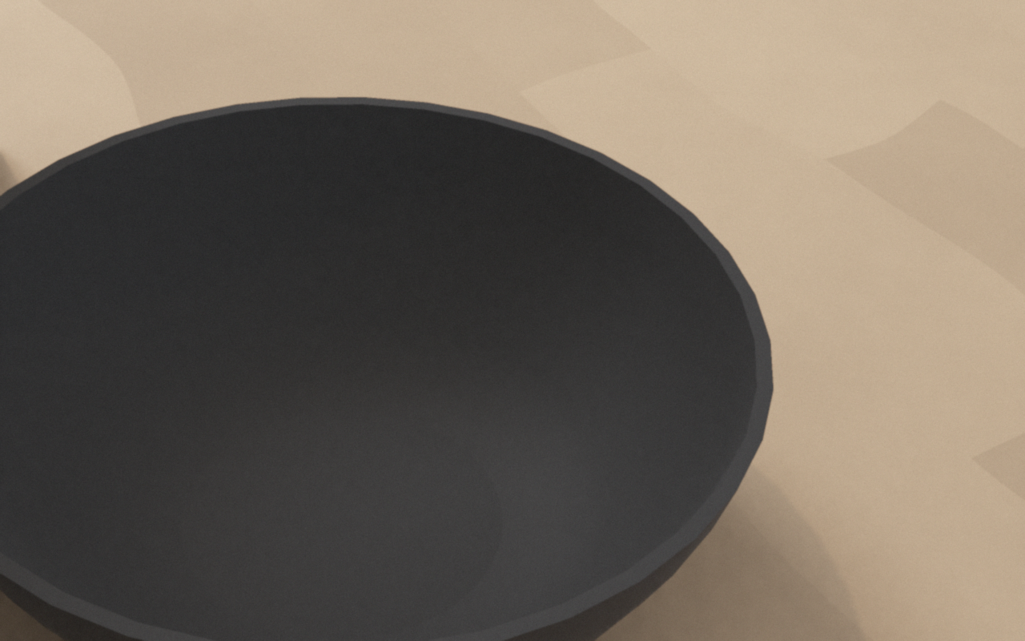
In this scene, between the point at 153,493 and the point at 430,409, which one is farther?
the point at 430,409

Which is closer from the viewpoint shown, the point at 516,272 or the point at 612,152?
the point at 516,272

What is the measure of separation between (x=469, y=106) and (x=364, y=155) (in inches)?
3.98

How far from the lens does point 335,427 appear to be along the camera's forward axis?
37.5 cm

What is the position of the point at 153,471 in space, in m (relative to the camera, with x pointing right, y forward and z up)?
(-0.073, 0.360, -0.031)

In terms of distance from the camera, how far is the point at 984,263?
44.0cm

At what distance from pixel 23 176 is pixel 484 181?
0.437 ft

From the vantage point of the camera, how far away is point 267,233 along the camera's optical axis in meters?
0.388

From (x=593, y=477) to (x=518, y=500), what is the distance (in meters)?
0.016

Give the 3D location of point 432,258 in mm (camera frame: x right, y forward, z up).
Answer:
(-18, 390, 14)

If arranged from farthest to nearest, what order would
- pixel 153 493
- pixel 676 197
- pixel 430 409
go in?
pixel 676 197
pixel 430 409
pixel 153 493

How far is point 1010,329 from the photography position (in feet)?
1.377

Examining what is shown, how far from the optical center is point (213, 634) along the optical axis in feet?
1.077

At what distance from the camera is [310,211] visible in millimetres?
390

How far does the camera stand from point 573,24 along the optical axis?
0.522 metres

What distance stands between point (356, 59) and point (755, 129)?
0.373 ft

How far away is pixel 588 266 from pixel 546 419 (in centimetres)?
3.4

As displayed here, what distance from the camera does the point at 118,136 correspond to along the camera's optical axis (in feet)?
1.211

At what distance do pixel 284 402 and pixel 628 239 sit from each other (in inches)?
3.21

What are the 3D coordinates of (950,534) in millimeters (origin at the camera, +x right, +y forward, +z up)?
(90, 366, -44)

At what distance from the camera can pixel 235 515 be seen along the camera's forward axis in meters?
0.354

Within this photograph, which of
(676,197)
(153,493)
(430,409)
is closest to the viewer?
(153,493)
